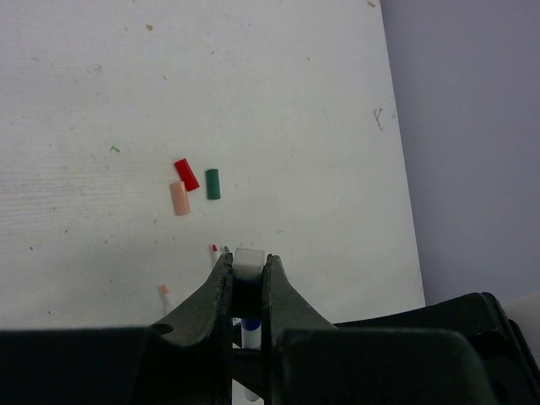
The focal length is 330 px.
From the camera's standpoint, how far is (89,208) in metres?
0.256

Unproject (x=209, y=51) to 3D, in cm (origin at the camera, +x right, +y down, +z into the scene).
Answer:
(-7.1, -16.7, 35.5)

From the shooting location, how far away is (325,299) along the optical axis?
45.1 cm

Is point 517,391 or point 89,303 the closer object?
point 517,391

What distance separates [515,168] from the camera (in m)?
0.598

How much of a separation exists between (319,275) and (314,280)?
0.013 metres

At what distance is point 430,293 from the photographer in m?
0.724

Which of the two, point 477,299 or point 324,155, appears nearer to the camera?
point 477,299

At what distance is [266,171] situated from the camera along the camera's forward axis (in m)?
0.396

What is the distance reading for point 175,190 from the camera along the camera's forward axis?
0.305 m

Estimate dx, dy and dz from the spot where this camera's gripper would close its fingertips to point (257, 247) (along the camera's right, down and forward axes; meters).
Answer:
(-0.012, 0.024, 0.227)

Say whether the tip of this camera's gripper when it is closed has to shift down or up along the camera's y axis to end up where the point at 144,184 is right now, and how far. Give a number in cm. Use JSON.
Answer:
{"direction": "up", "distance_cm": 4.3}

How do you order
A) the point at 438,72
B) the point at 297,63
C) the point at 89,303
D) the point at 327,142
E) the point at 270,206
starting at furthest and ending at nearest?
1. the point at 438,72
2. the point at 327,142
3. the point at 297,63
4. the point at 270,206
5. the point at 89,303

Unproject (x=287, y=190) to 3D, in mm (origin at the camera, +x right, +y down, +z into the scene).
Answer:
(15, -19, 419)

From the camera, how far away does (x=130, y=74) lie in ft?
0.950

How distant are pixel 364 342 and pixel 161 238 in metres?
0.285

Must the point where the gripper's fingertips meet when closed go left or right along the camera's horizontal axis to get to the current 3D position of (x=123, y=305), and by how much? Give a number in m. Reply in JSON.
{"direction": "left", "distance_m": 0.115}

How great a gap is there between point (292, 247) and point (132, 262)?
0.199 meters

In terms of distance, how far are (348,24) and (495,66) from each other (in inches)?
11.36

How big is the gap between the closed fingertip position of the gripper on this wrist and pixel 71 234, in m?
0.174

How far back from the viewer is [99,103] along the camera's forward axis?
0.882 feet

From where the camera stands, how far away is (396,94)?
0.732 m

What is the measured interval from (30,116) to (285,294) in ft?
0.802

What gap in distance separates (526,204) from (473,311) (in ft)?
1.897

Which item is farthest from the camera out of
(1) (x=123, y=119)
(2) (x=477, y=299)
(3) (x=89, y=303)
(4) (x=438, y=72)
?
(4) (x=438, y=72)

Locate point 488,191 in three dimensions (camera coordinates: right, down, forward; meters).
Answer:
(0.414, -0.027, 0.631)

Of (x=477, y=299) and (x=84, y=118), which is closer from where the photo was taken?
(x=477, y=299)
